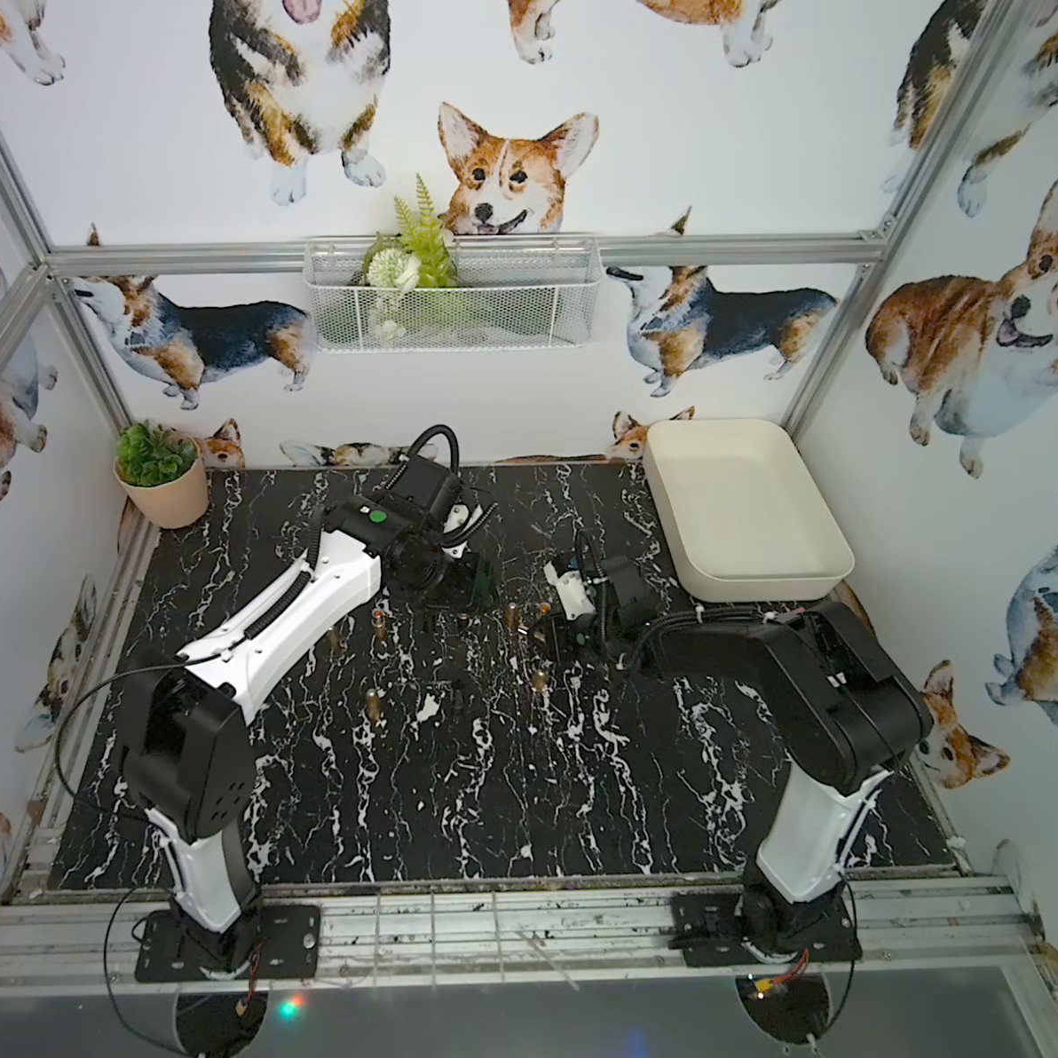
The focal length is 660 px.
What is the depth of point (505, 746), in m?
0.904
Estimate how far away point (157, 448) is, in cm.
105.5
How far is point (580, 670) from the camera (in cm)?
97.6
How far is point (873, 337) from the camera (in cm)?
101.7
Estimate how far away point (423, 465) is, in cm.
67.3
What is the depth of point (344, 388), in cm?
114.9
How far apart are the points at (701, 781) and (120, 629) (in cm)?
88.3
